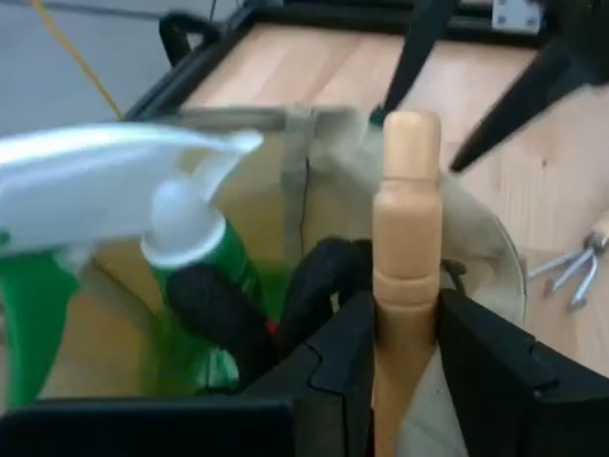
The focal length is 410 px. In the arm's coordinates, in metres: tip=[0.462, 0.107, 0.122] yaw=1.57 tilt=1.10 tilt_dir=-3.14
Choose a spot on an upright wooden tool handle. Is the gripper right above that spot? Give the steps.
Upright wooden tool handle: pixel (406, 229)
Where the gripper would land: (401, 304)
Offset right in the image ≈ 0.000 m
Offset up in the image ≈ 0.004 m
Image right, in the arm's axes = (cos(yaw), sin(yaw)) = (cos(1.57), sin(1.57)) = (0.001, 1.000)
Image up, in the arm's axes = (-sin(yaw), cos(yaw)) = (-1.000, 0.001)
Move = offset right × image right + offset up × image up = 0.000 × (0.001, 1.000) + 0.004 × (-1.000, 0.001) = (-0.004, 0.000) m
Target = tip + move = (0.462, 0.107) + (-0.004, 0.000) = (0.458, 0.107) m
Length of the move = √((-0.004)² + 0.000²) = 0.004 m
Lined up (within 0.02 m)? 0.004 < 0.02, so yes
